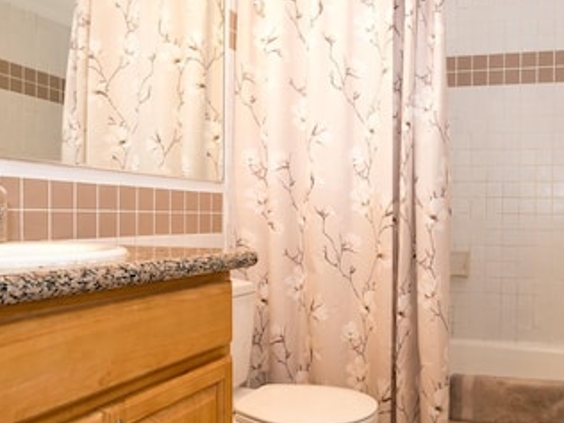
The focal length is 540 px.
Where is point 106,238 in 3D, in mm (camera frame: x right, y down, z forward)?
(-480, 80, 1674)

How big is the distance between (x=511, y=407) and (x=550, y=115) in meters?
1.46

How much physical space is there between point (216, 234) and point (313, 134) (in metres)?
0.53

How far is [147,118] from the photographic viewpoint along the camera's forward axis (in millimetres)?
1871

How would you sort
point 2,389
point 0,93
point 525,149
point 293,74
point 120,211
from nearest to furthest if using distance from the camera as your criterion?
point 2,389, point 0,93, point 120,211, point 293,74, point 525,149

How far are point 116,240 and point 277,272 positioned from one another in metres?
0.61

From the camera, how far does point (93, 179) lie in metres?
1.66

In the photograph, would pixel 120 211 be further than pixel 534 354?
No

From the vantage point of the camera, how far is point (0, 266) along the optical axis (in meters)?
0.91

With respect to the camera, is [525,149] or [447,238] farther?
[525,149]

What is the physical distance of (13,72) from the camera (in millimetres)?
1491

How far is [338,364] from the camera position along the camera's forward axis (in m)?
1.97

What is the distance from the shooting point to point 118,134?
177cm

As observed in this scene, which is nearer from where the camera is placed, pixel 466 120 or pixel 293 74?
pixel 293 74

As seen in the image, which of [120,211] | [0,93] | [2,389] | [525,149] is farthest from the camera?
[525,149]

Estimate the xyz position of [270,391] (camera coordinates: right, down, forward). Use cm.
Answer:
(-3, 58, 174)

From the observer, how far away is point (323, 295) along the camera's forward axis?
198 centimetres

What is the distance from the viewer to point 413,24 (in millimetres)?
1841

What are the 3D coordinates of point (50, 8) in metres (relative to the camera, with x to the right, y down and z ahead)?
(-0.57, -0.52, 1.57)

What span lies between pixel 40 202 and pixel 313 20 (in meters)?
1.11

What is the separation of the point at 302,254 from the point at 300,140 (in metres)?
0.43

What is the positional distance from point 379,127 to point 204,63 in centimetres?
67

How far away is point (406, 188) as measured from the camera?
184cm
